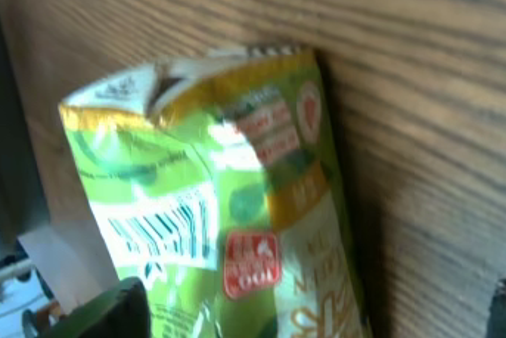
- distance from camera to the barcode at [161, 229]? (in meters)
- Somewhere near 0.109 metres.
- What is the lateral distance, with direction, from the gripper tips to the green packet at [199, 139]? (in meters)
- Something like 0.024 metres left.
- If the gripper moves 0.03 metres in the direction it points, is it still short of the green packet at [199, 139], or not? (Y/N)
- N
- Identify whether the end effector should move up or down in the wrist image to point at the green packet at [199, 139].
- Head up to aim at the green packet at [199, 139].
